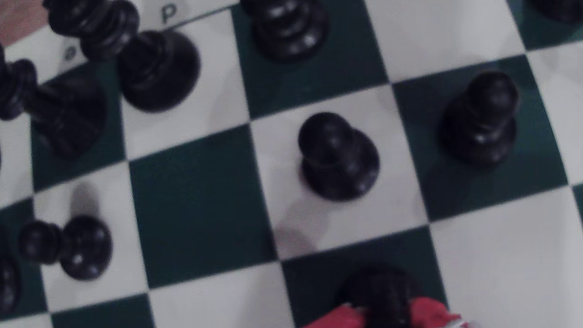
What's the length of the vector from the spot at column 376, row 107 to the spot at column 249, row 263 (cm)?
=> 5.0 cm
How far back from the lens is the spot at column 307, row 89 (cm)?
=> 14.6 cm
Can you tell how far the spot at column 260, row 310 is from the camera (cm)?
=> 13.6 cm
Distance, the spot at column 459, row 264 to the spot at column 260, row 310 (cm)?
=> 5.0 cm
